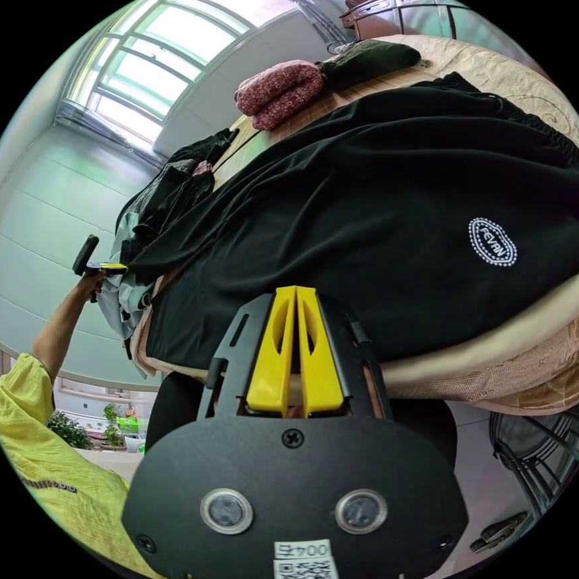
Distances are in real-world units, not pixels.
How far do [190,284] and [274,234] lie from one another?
292 mm

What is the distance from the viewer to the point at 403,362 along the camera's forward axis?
0.13 m

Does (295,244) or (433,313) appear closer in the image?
(433,313)

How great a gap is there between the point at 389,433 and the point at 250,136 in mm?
1002

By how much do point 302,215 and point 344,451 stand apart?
0.807 ft

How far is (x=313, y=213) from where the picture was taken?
234 millimetres

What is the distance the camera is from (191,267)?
19.21 inches

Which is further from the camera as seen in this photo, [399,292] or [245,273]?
[245,273]

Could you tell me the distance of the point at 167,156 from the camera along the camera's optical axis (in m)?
2.18

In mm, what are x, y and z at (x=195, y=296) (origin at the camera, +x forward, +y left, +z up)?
(396, 214, -13)

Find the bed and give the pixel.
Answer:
(550, 346)

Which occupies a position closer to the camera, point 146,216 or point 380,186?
point 380,186

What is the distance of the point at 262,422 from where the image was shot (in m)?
0.05

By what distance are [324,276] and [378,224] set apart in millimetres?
77

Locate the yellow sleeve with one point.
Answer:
(23, 426)

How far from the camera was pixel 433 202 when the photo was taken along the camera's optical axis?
13.9 centimetres

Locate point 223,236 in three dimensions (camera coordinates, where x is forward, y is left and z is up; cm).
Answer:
(39.9, 14.9, 12.1)

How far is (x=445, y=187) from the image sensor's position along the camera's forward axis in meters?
0.13

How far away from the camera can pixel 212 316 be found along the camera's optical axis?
30.8 cm
